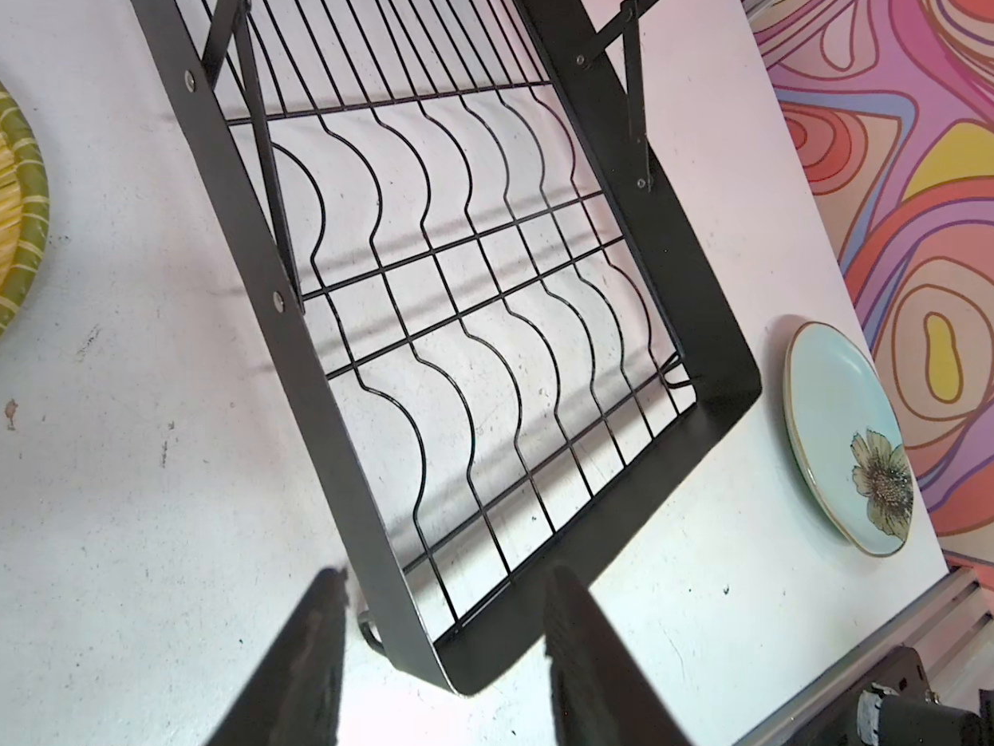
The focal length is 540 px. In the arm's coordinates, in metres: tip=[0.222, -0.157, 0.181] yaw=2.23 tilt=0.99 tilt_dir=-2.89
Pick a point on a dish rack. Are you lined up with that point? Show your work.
Dish rack: at (513, 357)
Where the gripper would land, going straight down: (228, 572)
Offset right in the image ≈ 0.146 m
Offset up in the image ≈ 0.107 m
Image right, in the arm's axes = (cos(yaw), sin(yaw)) = (cos(2.23), sin(2.23)) = (-0.612, 0.790)
Image up, in the arm's axes = (-sin(yaw), cos(yaw)) = (-0.790, -0.612)
Move = offset right × image right + offset up × image up = 0.146 × (-0.612, 0.790) + 0.107 × (-0.790, -0.612) = (-0.174, 0.050) m
Target = tip + move = (0.222, -0.157) + (-0.174, 0.050) = (0.048, -0.107) m
Length of the move = √((-0.174)² + 0.050²) = 0.181 m
Lined up (within 0.02 m)? 0.181 ≥ 0.02, so no
